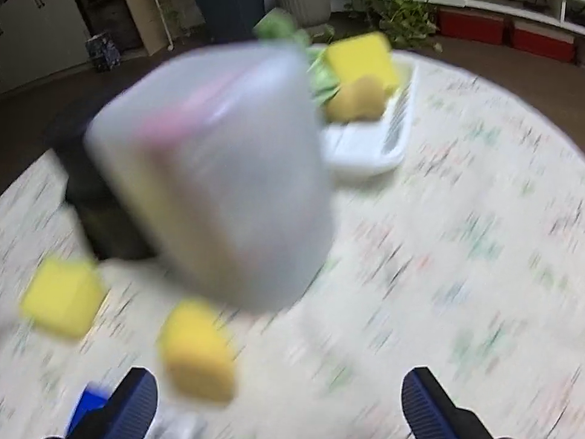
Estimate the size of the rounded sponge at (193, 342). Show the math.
Physical span ≈ 5.7 cm
Edges: (179, 303), (216, 404)
Span in the image = √((216 - 179)² + (404 - 303)²) = 108 px
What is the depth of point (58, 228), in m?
0.32
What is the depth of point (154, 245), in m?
0.26
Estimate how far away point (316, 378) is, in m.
0.19
